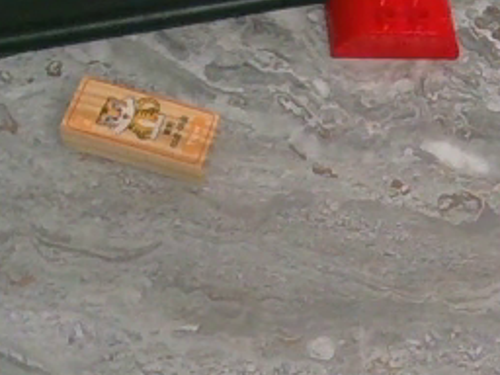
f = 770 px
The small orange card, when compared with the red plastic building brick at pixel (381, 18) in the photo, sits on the left.
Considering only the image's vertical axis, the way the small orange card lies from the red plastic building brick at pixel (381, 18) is down.
